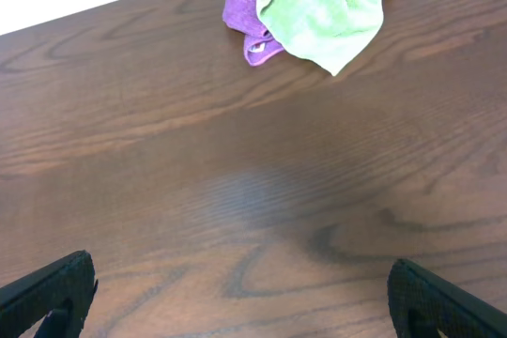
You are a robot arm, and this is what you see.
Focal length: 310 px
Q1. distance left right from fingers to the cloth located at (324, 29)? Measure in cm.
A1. 11.5 centimeters right or so.

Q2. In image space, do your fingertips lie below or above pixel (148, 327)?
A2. The fingertips appear above pixel (148, 327) in the shot.

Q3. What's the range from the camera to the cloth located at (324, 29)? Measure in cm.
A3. Somewhere near 41.9 centimeters.

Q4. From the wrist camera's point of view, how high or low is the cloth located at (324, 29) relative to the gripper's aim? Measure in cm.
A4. Estimate: 7.1 centimeters up.

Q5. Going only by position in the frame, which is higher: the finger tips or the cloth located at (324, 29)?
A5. The cloth located at (324, 29) is higher in the frame.

